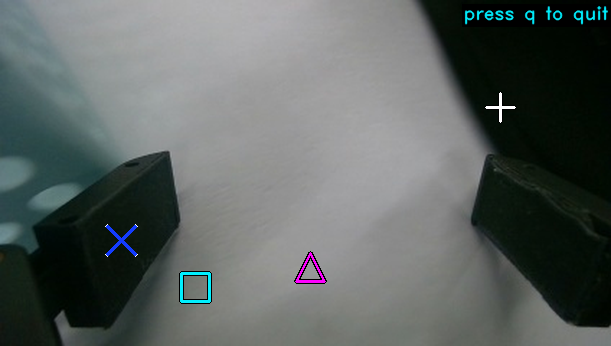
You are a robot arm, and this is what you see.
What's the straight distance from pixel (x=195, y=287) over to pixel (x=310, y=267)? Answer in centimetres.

About 3.3 cm

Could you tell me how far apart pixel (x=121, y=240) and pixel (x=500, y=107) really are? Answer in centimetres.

About 12.8 cm

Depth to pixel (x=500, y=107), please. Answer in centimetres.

About 11.5 cm

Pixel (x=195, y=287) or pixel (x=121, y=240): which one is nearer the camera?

Pixel (x=121, y=240)

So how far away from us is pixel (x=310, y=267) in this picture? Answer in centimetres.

About 9.0 cm

